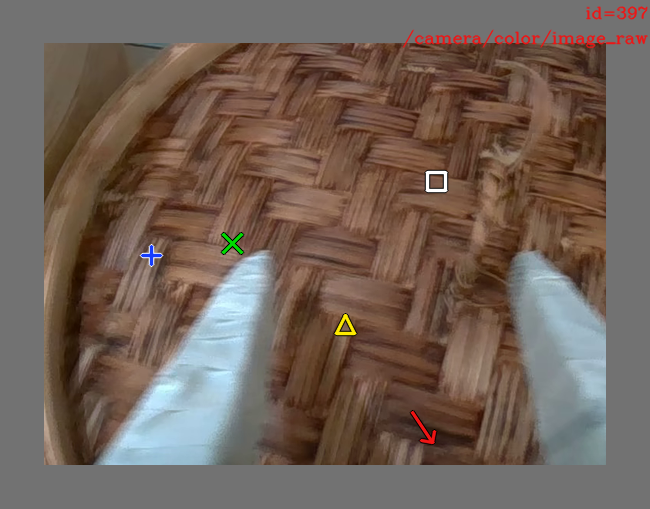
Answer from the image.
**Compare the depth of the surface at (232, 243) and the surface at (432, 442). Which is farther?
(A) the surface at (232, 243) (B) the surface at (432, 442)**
A

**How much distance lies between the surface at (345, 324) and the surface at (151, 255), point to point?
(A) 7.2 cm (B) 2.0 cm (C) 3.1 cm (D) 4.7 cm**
A

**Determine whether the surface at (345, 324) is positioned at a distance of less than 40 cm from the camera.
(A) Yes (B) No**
A

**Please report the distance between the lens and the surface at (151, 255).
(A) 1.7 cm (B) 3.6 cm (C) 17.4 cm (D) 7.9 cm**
C

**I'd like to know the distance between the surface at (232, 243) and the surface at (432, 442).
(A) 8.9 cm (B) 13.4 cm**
A

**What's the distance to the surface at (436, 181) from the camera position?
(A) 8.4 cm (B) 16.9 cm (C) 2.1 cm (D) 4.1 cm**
B

